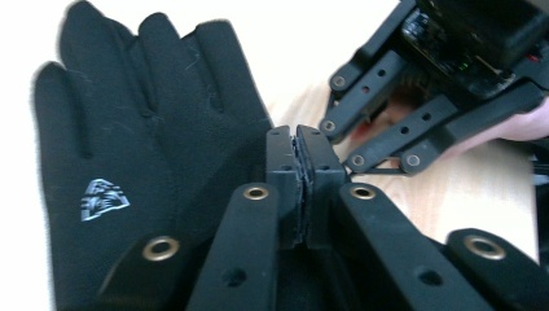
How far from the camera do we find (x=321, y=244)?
8.8cm

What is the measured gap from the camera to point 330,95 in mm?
144

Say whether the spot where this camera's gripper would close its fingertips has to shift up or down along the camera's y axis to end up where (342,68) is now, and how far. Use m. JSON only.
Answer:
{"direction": "up", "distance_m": 0.045}

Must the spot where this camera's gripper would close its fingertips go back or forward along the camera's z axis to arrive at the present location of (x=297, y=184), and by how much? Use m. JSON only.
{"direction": "back", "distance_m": 0.026}

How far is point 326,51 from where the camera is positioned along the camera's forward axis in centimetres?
23.9

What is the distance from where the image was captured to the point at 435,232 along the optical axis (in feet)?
0.601

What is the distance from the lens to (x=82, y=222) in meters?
0.113

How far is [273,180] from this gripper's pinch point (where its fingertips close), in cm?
2.9

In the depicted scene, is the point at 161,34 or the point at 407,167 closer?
the point at 407,167

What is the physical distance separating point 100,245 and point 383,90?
141 millimetres

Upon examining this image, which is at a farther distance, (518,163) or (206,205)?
(518,163)

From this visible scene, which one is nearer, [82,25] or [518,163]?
[82,25]

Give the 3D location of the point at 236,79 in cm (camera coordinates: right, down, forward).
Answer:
(-2.5, -5.0, 18.5)

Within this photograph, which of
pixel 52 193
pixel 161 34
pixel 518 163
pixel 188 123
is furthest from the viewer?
pixel 518 163

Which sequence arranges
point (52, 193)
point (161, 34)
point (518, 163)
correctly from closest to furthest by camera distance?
1. point (52, 193)
2. point (161, 34)
3. point (518, 163)

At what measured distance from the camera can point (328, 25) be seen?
0.257 metres

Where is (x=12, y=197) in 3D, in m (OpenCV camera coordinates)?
(-0.114, 0.018, 0.122)

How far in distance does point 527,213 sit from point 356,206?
0.237 meters

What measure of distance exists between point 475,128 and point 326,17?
197 mm

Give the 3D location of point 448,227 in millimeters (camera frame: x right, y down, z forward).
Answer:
(117, 48, 188)

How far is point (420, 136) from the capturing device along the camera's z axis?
0.118 meters

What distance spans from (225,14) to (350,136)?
0.444ft

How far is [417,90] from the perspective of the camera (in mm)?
147

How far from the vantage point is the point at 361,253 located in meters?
0.062

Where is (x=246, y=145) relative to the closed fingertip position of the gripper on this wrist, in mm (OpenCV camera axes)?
(-26, -8, 55)

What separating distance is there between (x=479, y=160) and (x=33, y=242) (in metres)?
0.292
